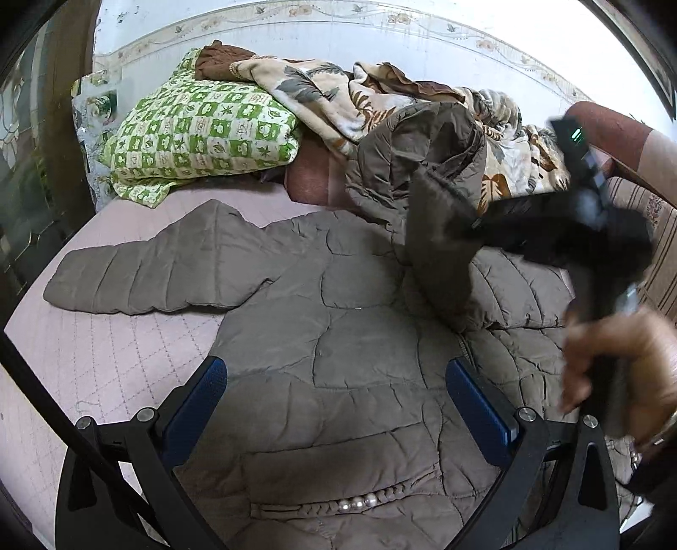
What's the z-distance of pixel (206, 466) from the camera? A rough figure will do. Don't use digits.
one hundred twenty-nine millimetres
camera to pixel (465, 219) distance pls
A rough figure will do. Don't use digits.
two hundred two millimetres
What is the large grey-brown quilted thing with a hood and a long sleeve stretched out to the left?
It is a padded jacket, spread out flat.
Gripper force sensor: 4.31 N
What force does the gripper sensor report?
4.31 N
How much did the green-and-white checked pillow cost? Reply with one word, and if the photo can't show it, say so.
Unknown
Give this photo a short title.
Puffy jacket laid on a bed
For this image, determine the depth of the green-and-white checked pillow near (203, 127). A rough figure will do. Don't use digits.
three hundred eighty-six millimetres
